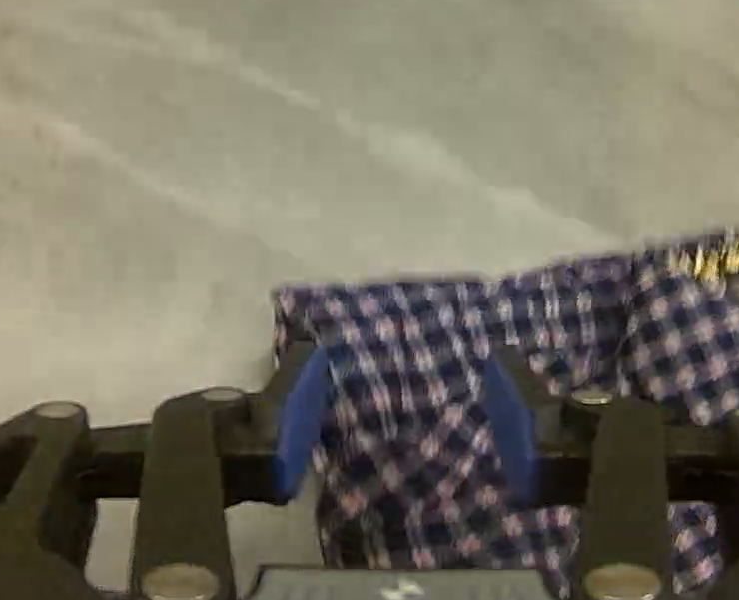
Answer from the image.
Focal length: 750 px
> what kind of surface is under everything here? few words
plain pale greyish surface with lighter streaks
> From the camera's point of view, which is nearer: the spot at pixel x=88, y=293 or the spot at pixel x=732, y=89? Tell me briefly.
It looks like the spot at pixel x=88, y=293 is nearer.
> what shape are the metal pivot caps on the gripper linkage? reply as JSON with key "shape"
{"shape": "round"}
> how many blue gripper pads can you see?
two
